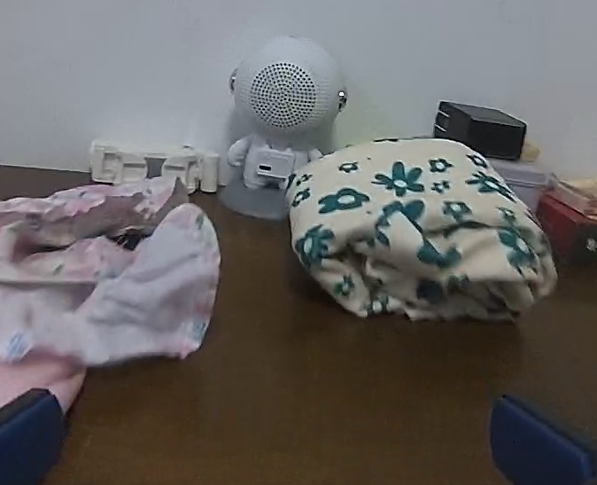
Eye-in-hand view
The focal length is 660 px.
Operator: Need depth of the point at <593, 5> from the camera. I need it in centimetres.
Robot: 51.6cm
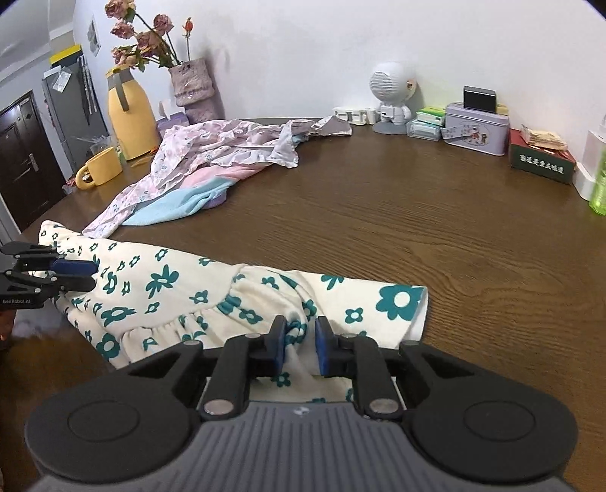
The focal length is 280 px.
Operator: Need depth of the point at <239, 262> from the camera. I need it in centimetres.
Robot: 24.3cm
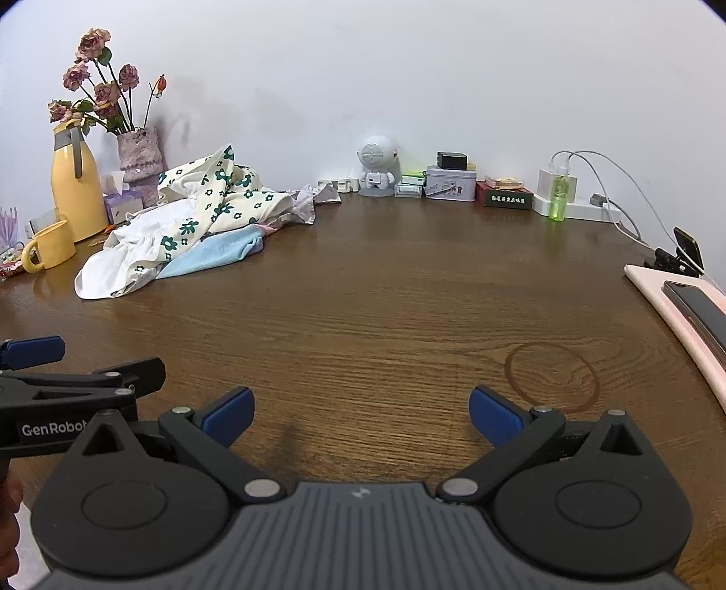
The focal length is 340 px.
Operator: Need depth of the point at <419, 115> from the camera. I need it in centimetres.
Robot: 65.0cm
